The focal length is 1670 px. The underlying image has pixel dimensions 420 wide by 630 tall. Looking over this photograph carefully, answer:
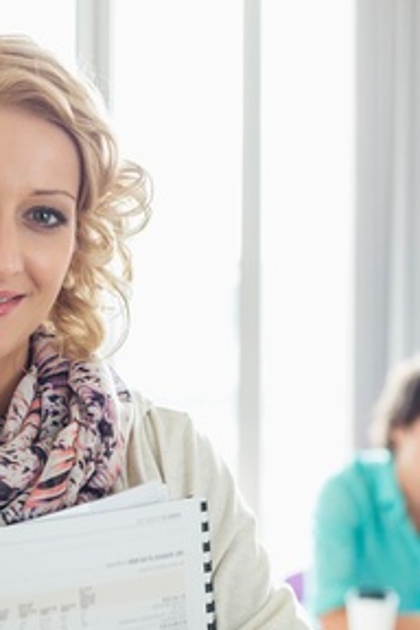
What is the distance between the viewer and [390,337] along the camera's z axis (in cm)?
591

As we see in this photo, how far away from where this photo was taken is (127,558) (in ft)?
4.31

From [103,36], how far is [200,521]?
530cm

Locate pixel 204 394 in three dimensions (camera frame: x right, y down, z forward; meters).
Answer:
(-0.02, 0.30, 6.36)

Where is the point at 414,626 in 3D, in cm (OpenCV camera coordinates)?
(43, 66, 349)

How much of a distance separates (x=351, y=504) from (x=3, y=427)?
261 cm

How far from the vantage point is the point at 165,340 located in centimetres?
638

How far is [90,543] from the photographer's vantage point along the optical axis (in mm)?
1303

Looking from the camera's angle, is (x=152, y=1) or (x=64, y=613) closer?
(x=64, y=613)

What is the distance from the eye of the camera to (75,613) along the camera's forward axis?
1.30 metres

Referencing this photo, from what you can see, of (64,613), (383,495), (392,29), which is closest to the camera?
(64,613)

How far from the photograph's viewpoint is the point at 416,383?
393 cm

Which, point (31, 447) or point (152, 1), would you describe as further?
point (152, 1)

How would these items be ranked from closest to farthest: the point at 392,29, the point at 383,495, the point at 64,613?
the point at 64,613
the point at 383,495
the point at 392,29

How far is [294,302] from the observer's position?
6272mm

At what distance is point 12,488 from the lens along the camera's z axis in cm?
131

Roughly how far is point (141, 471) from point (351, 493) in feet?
8.41

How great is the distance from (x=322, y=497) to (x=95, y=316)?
2503 millimetres

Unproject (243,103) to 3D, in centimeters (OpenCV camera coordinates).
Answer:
(13, -80, 635)

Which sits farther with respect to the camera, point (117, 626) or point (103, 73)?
point (103, 73)

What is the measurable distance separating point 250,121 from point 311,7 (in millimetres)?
494

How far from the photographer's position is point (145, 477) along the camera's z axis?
140cm

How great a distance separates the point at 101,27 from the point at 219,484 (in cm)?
524
